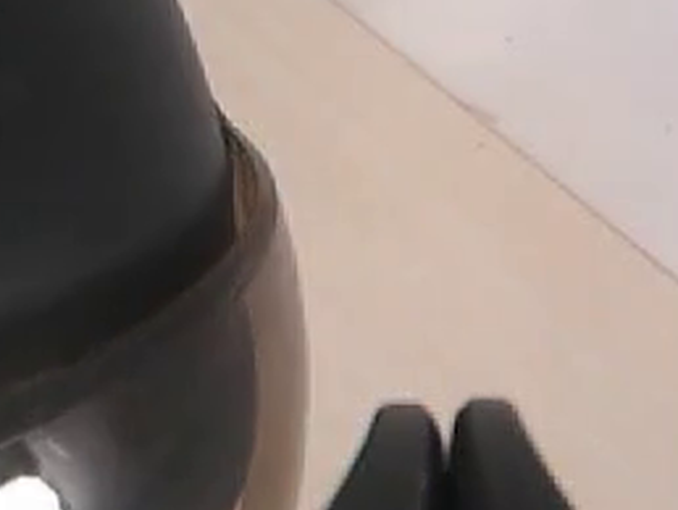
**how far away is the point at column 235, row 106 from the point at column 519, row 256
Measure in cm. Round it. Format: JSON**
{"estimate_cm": 18}

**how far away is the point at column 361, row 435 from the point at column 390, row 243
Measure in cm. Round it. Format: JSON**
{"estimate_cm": 11}

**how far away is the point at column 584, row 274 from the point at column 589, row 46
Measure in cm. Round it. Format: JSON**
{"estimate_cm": 13}

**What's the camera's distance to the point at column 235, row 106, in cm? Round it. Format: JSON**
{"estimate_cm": 72}

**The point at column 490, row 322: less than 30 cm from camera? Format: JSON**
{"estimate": false}

